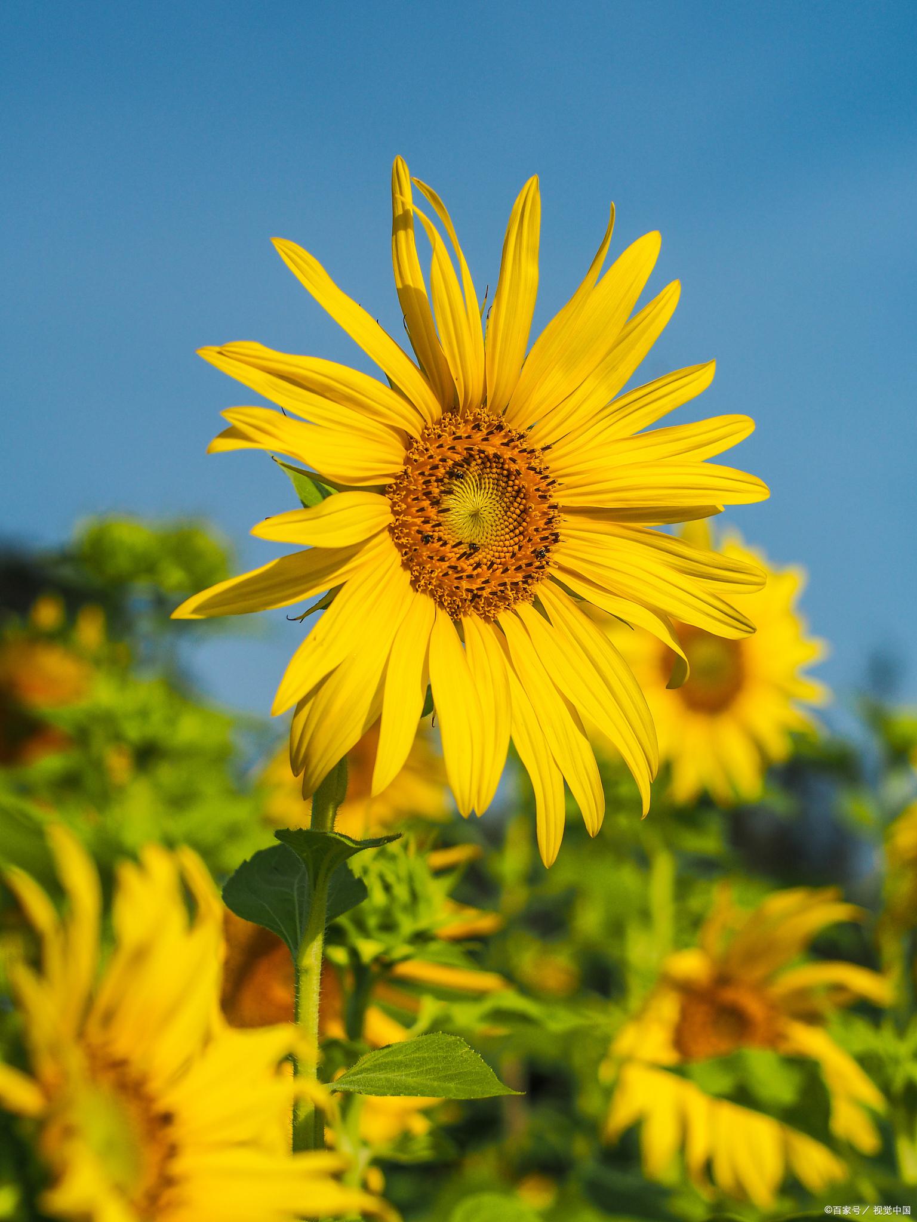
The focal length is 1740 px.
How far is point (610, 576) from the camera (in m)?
0.457
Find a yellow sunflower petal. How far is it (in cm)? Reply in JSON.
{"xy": [416, 286], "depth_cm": 42.6}
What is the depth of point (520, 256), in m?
0.432
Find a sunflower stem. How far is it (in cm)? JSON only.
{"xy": [312, 964], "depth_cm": 39.9}
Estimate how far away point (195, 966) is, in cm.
35.2
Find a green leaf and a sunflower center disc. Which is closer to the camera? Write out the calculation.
Green leaf: at (424, 1071), depth ≈ 38.7 cm
Sunflower center disc: at (474, 516), depth ≈ 47.9 cm
Depths: 38.7 < 47.9
Closer: green leaf
